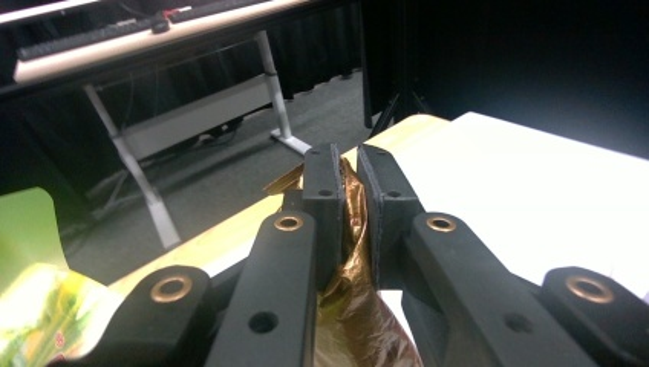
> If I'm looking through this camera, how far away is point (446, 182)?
About 360 mm.
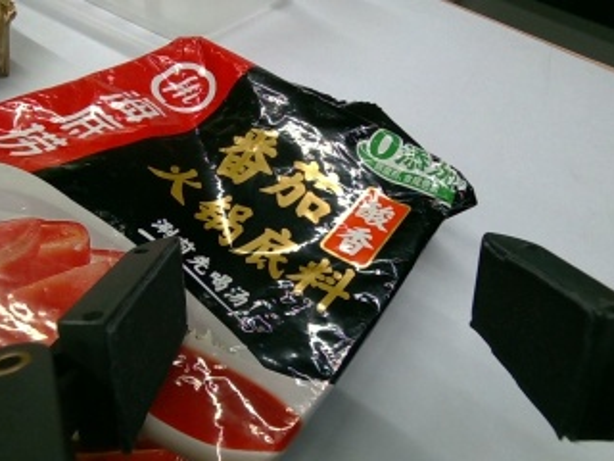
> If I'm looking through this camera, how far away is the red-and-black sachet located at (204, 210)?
About 131 mm.
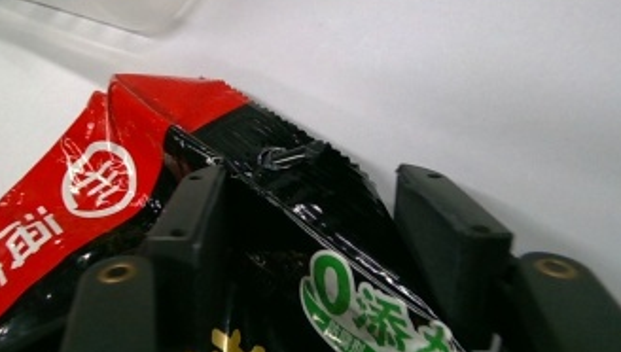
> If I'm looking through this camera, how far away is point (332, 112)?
About 139 mm.
